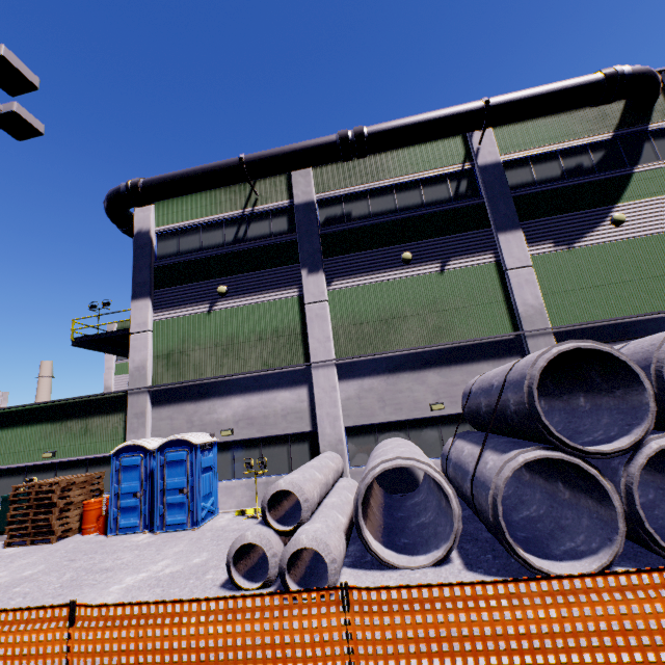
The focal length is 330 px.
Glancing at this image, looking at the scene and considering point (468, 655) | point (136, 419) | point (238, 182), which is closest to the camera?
point (468, 655)

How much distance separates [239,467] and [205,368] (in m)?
4.26

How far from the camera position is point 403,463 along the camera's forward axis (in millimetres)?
6609

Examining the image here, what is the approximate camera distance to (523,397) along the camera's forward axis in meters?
6.12

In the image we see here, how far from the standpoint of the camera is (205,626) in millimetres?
3363

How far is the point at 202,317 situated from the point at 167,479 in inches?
260

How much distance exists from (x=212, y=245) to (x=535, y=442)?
47.8 feet

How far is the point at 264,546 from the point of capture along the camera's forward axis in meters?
6.27

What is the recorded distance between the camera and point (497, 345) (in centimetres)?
1240

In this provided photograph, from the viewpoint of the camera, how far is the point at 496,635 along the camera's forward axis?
2992 mm

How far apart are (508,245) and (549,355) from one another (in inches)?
333

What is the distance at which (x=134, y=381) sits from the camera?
14.2 metres

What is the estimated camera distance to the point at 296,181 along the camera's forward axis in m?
15.3

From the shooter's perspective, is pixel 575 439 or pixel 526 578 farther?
pixel 575 439

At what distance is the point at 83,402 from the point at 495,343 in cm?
1735

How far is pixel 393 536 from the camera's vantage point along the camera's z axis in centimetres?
756

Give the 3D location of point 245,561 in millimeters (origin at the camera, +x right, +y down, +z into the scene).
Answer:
(-1769, 4673, 6781)

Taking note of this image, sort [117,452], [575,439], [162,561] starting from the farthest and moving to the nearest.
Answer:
[117,452] → [162,561] → [575,439]

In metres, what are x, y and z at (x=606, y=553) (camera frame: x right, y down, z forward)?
(4.37, 3.53, 5.31)

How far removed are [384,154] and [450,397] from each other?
11.0m

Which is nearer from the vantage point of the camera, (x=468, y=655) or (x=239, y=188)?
(x=468, y=655)

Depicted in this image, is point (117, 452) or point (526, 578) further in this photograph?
point (117, 452)

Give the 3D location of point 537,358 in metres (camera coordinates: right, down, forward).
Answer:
(3.81, 0.49, 6.17)
